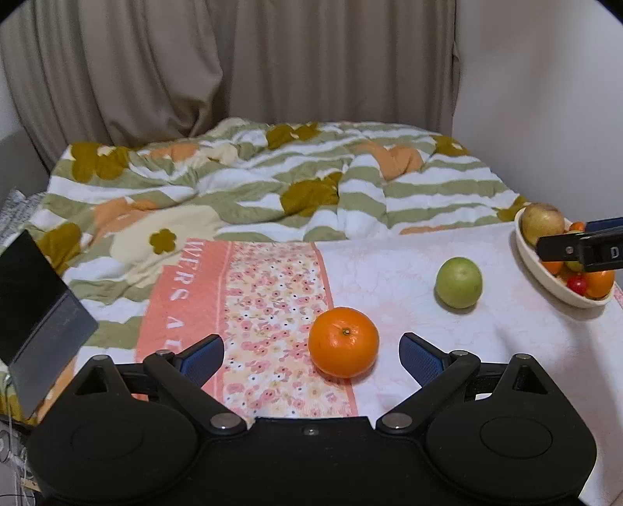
Ignore everything else; how wide is the large orange at <342, 345> in centimetres? Answer: ~5.5 cm
What's the distance from my viewpoint to the large orange at <342, 345> in centimetres? Answer: ~21.5 cm
